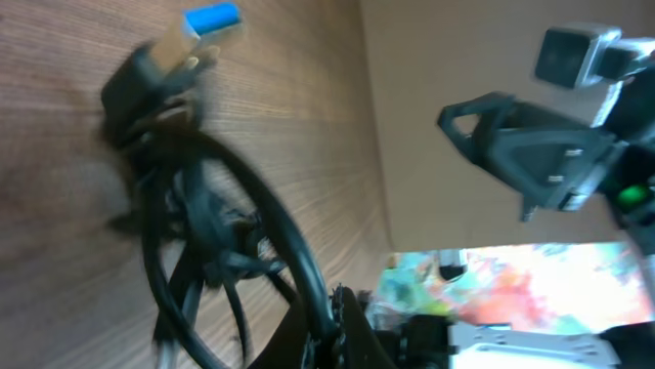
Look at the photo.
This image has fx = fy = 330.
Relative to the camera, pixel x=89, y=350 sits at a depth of 17.4 cm.
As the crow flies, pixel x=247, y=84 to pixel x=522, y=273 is 235.1 cm.
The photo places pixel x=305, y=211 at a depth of 44.8 cm.
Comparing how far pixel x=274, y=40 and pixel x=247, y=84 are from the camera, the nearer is pixel x=247, y=84.
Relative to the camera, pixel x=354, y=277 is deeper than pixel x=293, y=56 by 17.3 cm.
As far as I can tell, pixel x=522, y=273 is 214.7 cm from the camera.
